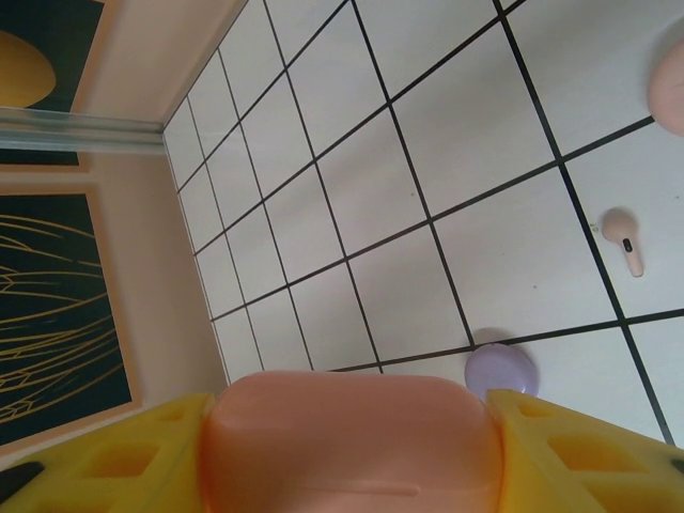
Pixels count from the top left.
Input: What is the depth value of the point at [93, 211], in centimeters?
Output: Approximately 61.7 centimeters.
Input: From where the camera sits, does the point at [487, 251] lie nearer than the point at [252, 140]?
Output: Yes.
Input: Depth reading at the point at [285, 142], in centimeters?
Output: Approximately 43.6 centimeters.
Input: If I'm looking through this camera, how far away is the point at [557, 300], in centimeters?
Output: Approximately 26.3 centimeters.
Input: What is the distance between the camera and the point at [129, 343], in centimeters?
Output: Approximately 59.7 centimeters.
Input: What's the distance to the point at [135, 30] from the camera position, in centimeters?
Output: Approximately 49.0 centimeters.
